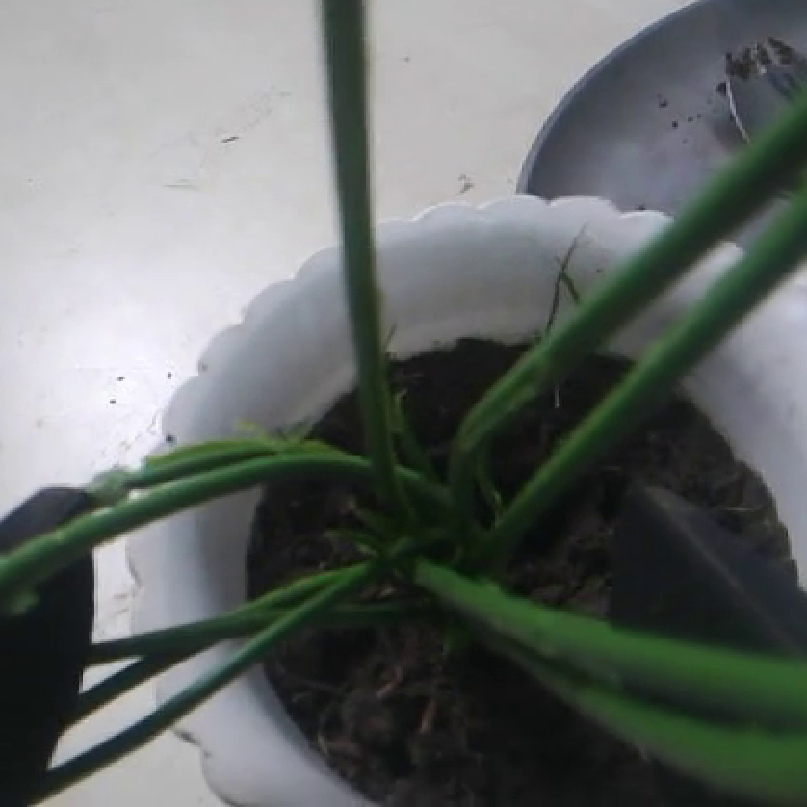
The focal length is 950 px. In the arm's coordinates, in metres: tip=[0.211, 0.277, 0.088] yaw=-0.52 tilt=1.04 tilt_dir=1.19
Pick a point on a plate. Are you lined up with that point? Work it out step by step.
Plate: pixel (638, 137)
Where the gripper would land if lowered vertically: (419, 674)
Offset right in the picture ~ 0.063 m
Offset up in the picture ~ 0.162 m
Picture right, in the arm's axes = (cos(yaw), sin(yaw)) = (cos(-0.52), sin(-0.52)) = (0.868, -0.497)
Picture up, in the arm's axes = (-sin(yaw), cos(yaw)) = (0.497, 0.868)
Move = offset right * picture right + offset up * picture up = 0.063 * (0.868, -0.497) + 0.162 * (0.497, 0.868) = (0.135, 0.109) m
New position = tip + move = (0.211, 0.277) + (0.135, 0.109) = (0.346, 0.386) m
Length of the move = sqrt(0.135**2 + 0.109**2) = 0.174 m
Lined up (within 0.02 m)? 0.174 >= 0.02, so no
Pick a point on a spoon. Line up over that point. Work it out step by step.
Spoon: pixel (757, 95)
Where the gripper would land if lowered vertically: (419, 674)
Offset right in the picture ~ 0.096 m
Offset up in the picture ~ 0.164 m
Picture right, in the arm's axes = (cos(yaw), sin(yaw)) = (cos(-0.52), sin(-0.52)) = (0.868, -0.497)
Picture up, in the arm's axes = (-sin(yaw), cos(yaw)) = (0.497, 0.868)
Move = offset right * picture right + offset up * picture up = 0.096 * (0.868, -0.497) + 0.164 * (0.497, 0.868) = (0.165, 0.095) m
New position = tip + move = (0.211, 0.277) + (0.165, 0.095) = (0.376, 0.372) m
Length of the move = sqrt(0.165**2 + 0.095**2) = 0.190 m
Lined up before the move (within 0.02 m)? 0.190 >= 0.02, so no
